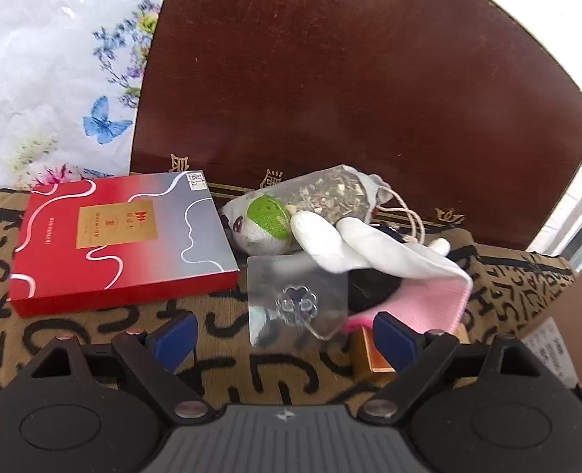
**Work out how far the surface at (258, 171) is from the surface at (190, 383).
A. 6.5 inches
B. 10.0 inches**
A

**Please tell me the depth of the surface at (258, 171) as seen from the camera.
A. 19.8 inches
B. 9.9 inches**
B

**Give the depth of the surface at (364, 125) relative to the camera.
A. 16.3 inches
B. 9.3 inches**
B

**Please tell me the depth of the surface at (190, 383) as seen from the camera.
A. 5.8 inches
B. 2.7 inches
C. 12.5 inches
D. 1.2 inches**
A

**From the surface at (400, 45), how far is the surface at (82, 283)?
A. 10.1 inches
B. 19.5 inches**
A

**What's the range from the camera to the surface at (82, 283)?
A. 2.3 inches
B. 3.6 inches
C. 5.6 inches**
C

